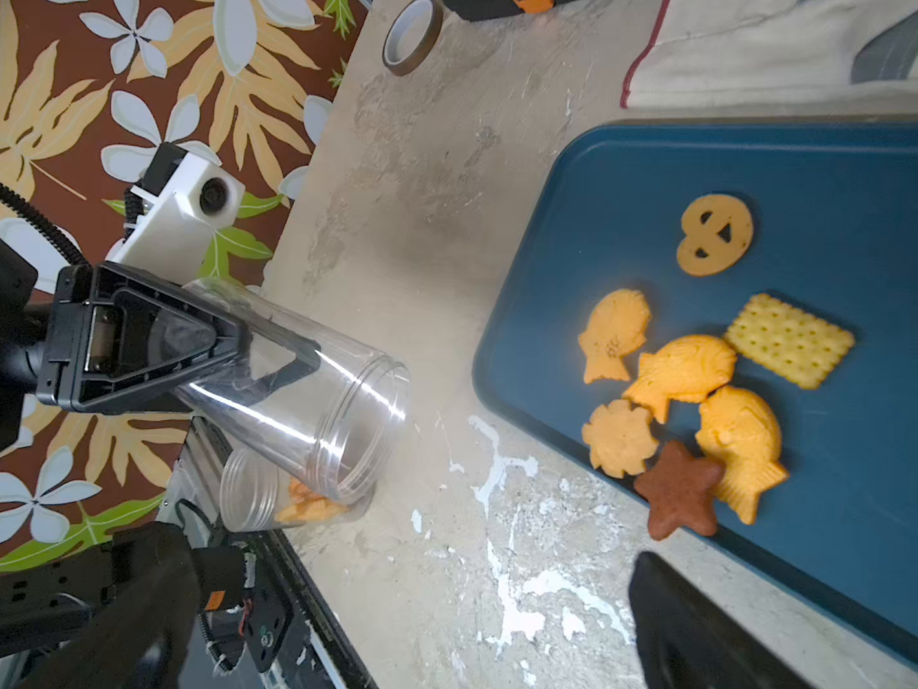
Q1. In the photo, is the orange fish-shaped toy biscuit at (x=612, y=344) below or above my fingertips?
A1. above

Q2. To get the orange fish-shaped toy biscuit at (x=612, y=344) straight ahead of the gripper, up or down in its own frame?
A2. down

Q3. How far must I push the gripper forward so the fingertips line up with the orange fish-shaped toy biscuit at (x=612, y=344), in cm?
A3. 19.0

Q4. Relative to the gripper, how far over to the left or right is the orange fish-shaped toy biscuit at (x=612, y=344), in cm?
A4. right: 13.1

